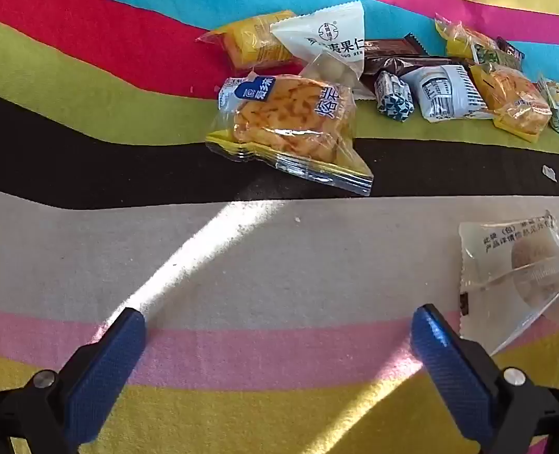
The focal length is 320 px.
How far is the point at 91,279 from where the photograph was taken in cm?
12.3

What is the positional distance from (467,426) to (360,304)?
2.50 inches

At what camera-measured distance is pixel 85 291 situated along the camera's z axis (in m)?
0.119

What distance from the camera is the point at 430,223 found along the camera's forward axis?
0.140m

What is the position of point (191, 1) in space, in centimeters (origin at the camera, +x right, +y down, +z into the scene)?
(-7.0, -17.7, 20.1)

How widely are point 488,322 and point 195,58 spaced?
0.228 meters

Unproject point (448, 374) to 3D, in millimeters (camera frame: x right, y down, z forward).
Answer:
(49, 43, 77)

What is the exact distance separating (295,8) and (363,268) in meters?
0.219

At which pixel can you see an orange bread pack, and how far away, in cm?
(292, 124), 13.4 cm

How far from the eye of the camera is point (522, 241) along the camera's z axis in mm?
101

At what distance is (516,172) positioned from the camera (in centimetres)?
16.1

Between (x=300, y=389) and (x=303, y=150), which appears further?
(x=303, y=150)

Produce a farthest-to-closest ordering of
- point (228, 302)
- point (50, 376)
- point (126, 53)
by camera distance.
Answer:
1. point (126, 53)
2. point (228, 302)
3. point (50, 376)

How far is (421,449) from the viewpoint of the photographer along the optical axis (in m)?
0.084

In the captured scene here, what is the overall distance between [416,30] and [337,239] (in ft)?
0.780

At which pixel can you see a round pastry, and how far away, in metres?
(520,274), 0.097 metres

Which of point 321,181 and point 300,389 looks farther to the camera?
point 321,181

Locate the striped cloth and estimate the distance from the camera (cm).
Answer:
(21, 243), 12.4 cm

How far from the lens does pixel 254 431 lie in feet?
0.298

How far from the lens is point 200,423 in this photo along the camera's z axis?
9.2 cm
